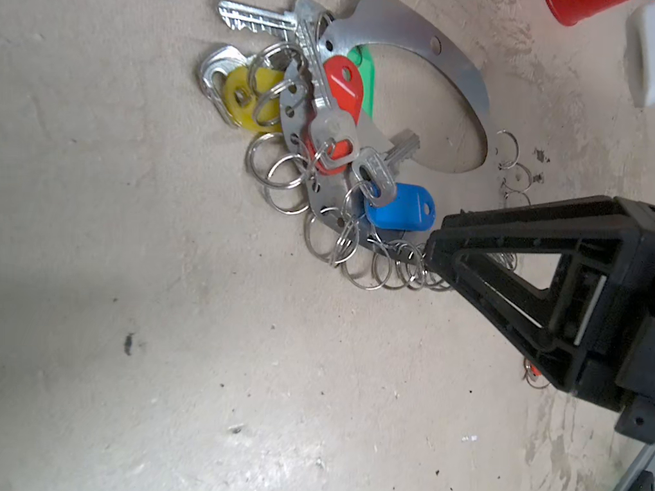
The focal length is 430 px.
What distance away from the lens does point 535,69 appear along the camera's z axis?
31.6 centimetres

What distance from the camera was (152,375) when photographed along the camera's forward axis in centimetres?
15.1

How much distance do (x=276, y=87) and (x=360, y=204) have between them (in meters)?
0.056

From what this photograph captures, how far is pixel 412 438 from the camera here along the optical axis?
0.708ft

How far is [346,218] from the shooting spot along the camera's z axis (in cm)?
19.8

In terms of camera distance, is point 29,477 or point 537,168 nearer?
point 29,477

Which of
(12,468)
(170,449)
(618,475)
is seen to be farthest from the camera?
(618,475)

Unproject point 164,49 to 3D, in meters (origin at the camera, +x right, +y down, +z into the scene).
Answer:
(-0.052, -0.060, 0.163)

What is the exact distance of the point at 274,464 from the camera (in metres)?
0.172

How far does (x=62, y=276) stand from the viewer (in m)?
0.141

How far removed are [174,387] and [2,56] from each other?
10.0 centimetres

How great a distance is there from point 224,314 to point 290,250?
36mm

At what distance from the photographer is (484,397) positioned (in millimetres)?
255

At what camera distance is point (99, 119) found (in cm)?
15.0

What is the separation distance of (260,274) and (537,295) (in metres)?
0.116

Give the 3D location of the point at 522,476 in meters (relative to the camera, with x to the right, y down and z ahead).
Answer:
(0.139, 0.154, 0.276)

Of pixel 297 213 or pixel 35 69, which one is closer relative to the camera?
pixel 35 69

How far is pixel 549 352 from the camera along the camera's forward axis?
0.515ft

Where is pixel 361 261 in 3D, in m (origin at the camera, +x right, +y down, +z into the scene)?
(0.017, 0.008, 0.205)

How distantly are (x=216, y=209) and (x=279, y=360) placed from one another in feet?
0.193

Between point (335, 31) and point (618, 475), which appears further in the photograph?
point (618, 475)

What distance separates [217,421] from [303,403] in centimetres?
3.5

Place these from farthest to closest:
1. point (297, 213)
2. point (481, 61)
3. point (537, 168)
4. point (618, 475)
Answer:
point (618, 475) → point (537, 168) → point (481, 61) → point (297, 213)
